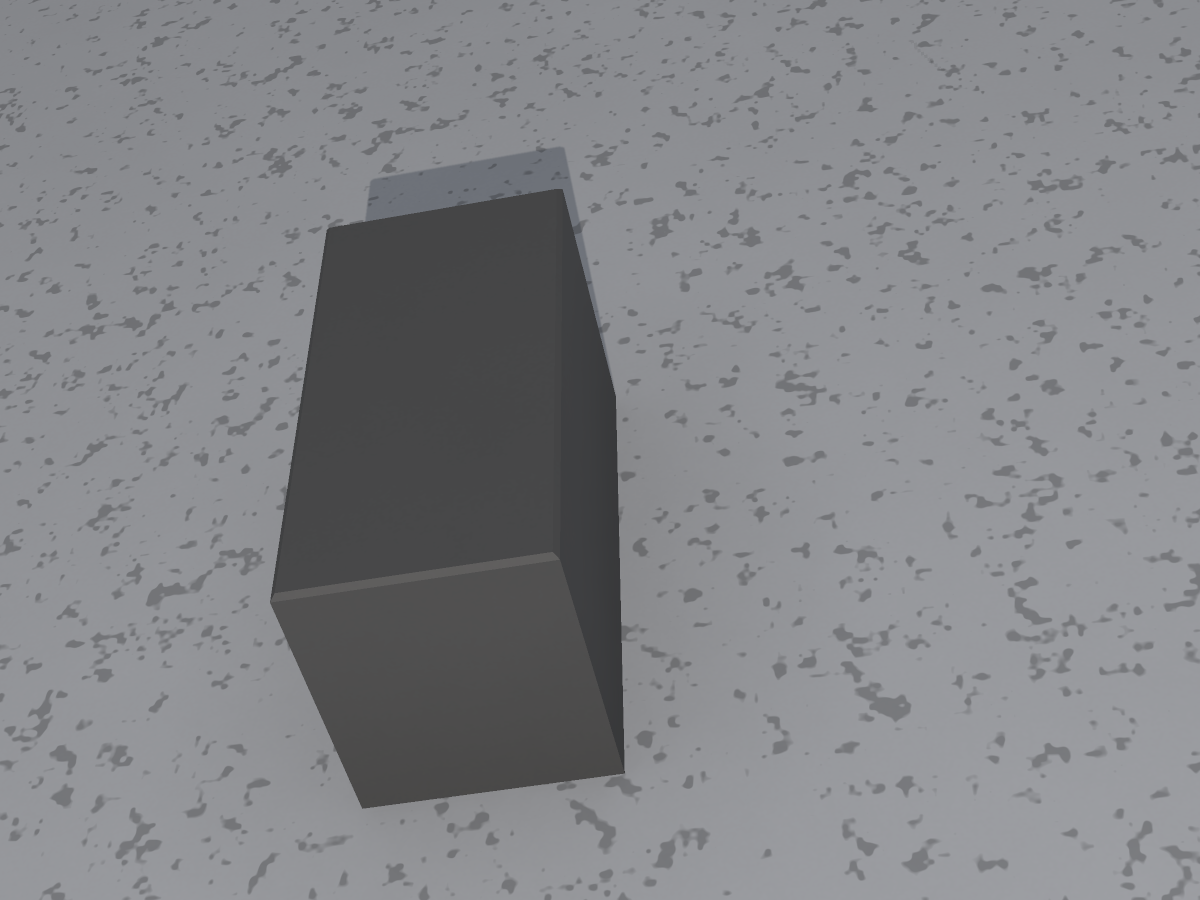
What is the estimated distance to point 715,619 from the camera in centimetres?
31.1

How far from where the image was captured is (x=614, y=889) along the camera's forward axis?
0.278m

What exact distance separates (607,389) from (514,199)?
0.126ft

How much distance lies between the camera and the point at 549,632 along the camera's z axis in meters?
0.271

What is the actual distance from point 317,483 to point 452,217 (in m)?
0.060

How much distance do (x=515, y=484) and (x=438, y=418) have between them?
20 millimetres

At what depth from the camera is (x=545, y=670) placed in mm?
276

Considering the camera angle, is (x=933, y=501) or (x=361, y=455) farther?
(x=933, y=501)

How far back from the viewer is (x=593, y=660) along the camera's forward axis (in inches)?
10.94

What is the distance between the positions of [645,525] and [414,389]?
2.14 inches

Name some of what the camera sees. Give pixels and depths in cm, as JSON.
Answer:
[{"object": "box", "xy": [457, 507], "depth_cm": 27.2}]

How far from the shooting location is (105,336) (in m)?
0.398

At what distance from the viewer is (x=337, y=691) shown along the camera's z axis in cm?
27.9

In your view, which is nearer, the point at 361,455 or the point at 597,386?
the point at 361,455

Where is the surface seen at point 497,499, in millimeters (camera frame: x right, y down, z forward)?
(-14, 7, 272)

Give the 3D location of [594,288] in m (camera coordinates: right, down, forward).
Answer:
(-0.001, -0.030, 0.378)

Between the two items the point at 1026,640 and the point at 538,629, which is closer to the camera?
the point at 538,629

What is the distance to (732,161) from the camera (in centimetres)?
39.9
